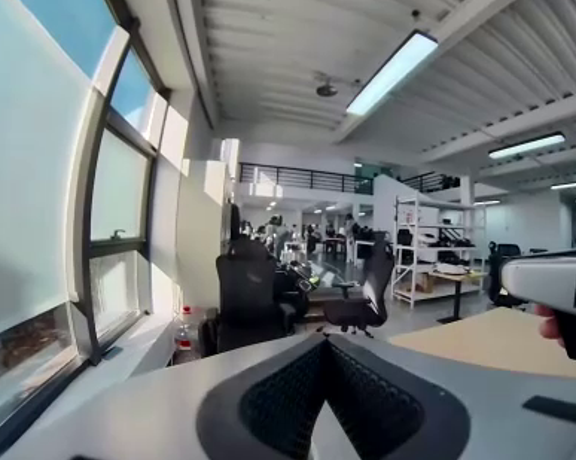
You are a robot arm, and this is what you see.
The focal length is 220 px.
Between point (438, 116) and point (183, 277), the nearer to the camera turns out to be point (183, 277).
The scene depth at point (286, 110) is 2.75 m.
Point (325, 210) lies at roughly 4.94 m from the camera.
The z-distance from the camera to point (402, 155) is 3.41 m.
Point (354, 210) is more remote from the camera than point (282, 288) by 2.48 m.
Between point (286, 110) and point (183, 277), the distance is 2.32 m.
